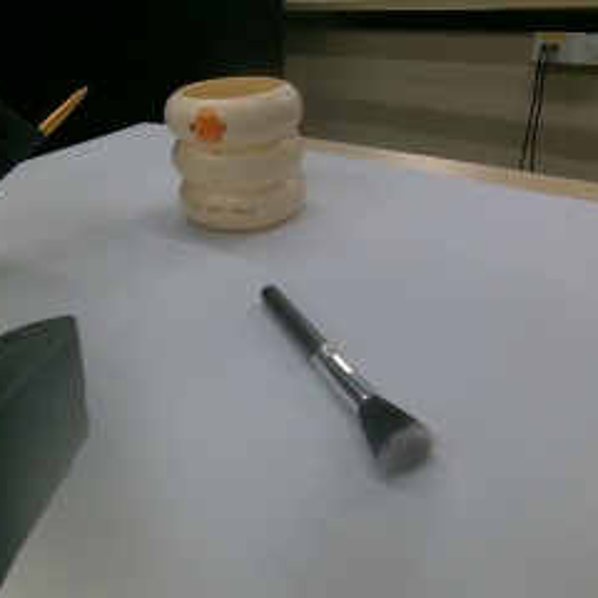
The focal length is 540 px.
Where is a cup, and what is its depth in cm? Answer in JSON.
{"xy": [232, 115], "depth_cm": 36.3}
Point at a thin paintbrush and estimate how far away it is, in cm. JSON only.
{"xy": [53, 120], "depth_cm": 35.2}
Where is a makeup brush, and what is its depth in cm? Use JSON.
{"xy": [397, 434], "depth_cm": 20.7}
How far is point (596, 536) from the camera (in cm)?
18.4
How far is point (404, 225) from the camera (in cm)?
40.8
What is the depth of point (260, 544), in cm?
19.2
